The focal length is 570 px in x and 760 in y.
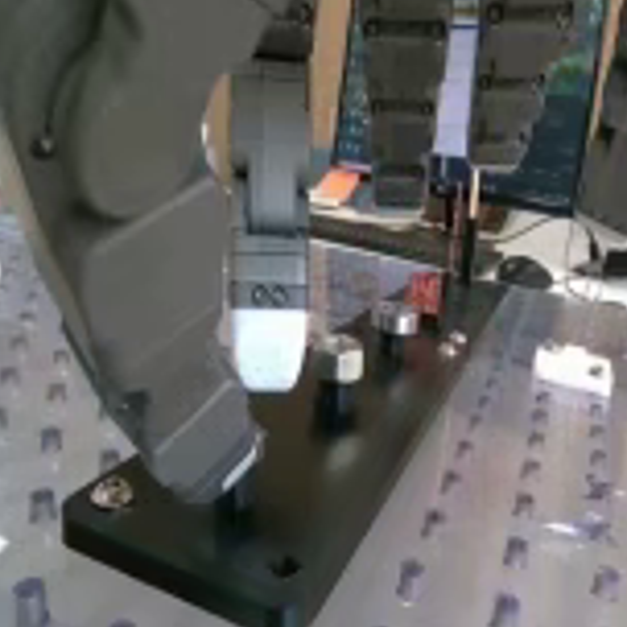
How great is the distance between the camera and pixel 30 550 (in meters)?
0.14

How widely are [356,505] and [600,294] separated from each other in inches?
34.09

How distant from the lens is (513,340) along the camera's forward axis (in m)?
0.34

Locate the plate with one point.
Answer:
[303,509]

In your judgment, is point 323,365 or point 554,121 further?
point 554,121

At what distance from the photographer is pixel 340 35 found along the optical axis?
114.29 inches

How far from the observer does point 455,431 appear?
0.714 ft

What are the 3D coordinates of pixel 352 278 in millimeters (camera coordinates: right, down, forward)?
(31, -20, 447)

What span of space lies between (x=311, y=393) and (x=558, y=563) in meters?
0.10

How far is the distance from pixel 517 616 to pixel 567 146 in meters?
1.04

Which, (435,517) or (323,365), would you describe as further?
(323,365)

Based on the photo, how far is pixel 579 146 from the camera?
3.330 feet

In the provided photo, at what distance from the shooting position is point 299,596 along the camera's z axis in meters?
0.12

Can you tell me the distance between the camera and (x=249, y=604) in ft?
0.39

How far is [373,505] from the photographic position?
156mm

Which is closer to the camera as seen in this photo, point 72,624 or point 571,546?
point 72,624

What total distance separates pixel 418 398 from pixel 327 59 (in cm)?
289.5

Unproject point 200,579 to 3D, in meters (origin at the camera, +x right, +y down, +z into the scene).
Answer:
(-0.025, 0.044, 0.124)
